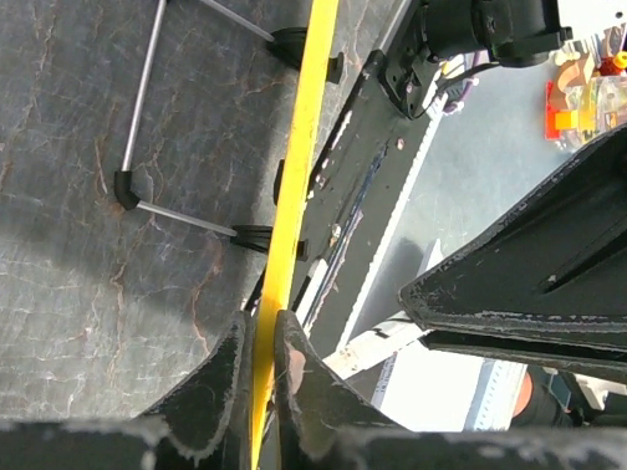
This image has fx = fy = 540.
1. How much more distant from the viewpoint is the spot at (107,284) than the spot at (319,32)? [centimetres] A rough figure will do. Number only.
18
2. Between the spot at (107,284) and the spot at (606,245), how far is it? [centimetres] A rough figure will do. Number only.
28
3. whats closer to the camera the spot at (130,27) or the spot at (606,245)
spot at (606,245)
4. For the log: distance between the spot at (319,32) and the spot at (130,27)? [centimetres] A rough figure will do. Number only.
23
